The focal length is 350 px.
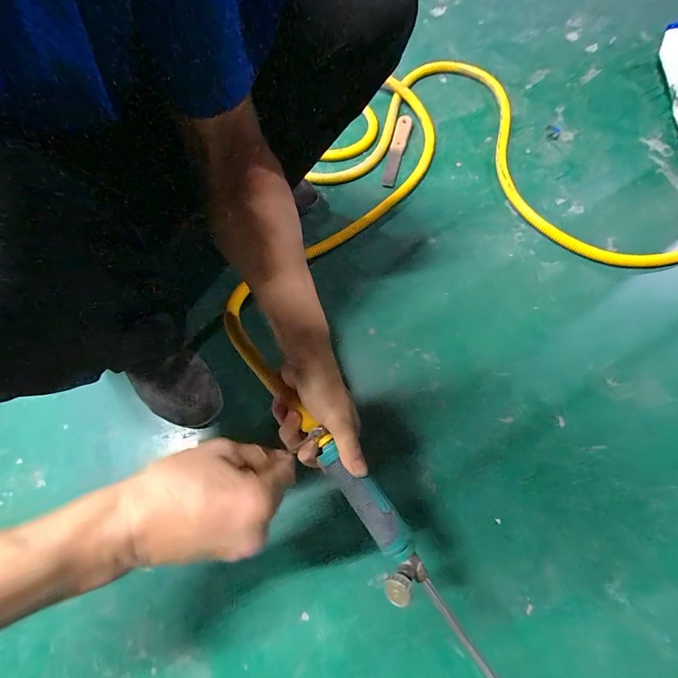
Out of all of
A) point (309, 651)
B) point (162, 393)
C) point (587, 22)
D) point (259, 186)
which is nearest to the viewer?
point (259, 186)

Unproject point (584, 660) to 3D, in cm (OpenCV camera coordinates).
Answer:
(28.1, 36.8, 40.0)

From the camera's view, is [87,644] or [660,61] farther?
[660,61]

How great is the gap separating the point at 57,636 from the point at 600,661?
64.4 cm

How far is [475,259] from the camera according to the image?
0.629 metres

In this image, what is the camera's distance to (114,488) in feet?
0.688

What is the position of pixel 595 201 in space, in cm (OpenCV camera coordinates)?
(55.2, -29.7, 75.2)

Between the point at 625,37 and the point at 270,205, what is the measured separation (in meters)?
1.064

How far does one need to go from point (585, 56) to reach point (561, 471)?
36.44 inches

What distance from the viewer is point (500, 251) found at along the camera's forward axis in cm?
62.3

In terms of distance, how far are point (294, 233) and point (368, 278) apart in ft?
0.896

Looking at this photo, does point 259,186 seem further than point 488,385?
No

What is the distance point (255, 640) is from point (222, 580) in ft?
0.253

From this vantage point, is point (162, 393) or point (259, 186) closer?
point (259, 186)

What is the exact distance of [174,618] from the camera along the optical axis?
432 mm

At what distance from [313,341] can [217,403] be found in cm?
25.1

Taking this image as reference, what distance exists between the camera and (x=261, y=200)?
1.089 ft

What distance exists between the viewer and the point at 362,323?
0.576 m

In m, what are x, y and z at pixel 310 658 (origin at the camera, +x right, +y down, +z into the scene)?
(-0.034, 0.375, 0.410)

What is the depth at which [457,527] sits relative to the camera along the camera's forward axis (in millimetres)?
449

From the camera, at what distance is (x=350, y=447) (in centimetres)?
31.8

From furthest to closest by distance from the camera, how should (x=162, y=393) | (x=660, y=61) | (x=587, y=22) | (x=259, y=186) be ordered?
1. (x=587, y=22)
2. (x=660, y=61)
3. (x=162, y=393)
4. (x=259, y=186)

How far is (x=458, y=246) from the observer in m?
0.640
